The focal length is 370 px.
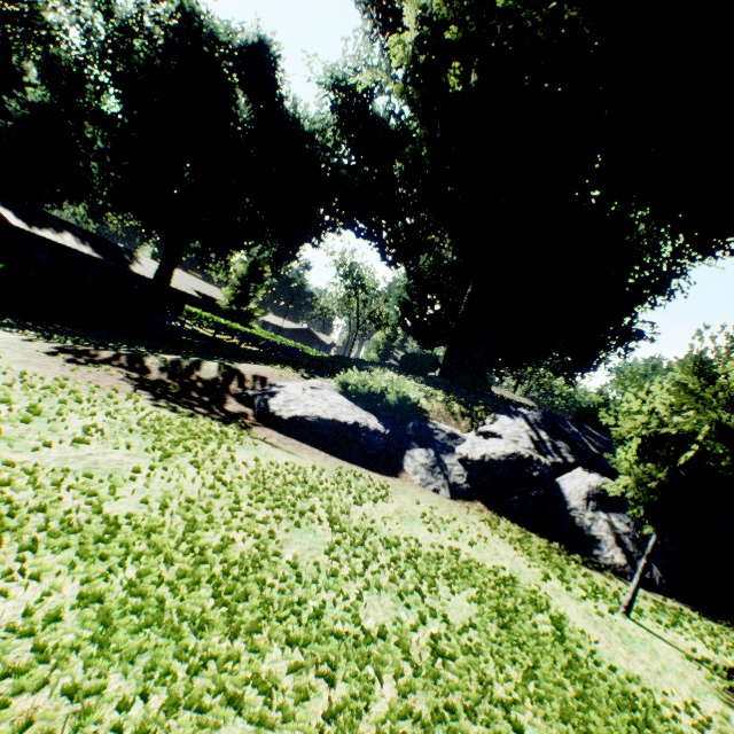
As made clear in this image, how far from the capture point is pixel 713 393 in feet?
19.7

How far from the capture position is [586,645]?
4758 mm

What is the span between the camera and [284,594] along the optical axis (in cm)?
351

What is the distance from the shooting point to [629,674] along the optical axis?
172 inches

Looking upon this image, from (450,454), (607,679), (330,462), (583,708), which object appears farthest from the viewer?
(450,454)

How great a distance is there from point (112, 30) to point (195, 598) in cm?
4266

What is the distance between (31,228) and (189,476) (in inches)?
1448

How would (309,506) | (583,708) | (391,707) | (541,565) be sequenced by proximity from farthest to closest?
(541,565), (309,506), (583,708), (391,707)

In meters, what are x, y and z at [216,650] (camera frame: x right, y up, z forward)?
(-1.09, -2.06, 2.66)

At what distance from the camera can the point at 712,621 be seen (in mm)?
7480

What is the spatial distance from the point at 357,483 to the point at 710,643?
6.48 m

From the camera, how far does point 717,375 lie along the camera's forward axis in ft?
19.5

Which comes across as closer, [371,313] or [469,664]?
[469,664]

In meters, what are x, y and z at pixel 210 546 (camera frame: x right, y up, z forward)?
(-1.64, -1.88, 3.85)

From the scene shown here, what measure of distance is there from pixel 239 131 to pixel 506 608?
36.7 meters

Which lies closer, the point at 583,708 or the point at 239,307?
the point at 583,708

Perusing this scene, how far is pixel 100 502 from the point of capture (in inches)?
146

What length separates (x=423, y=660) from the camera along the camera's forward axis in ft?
11.1

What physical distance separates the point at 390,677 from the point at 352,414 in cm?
703

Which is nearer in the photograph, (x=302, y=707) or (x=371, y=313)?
(x=302, y=707)

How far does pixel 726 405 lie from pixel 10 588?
818 centimetres

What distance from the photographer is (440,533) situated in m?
6.62

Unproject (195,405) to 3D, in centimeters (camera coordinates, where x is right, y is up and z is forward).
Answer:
(-410, -92, 877)
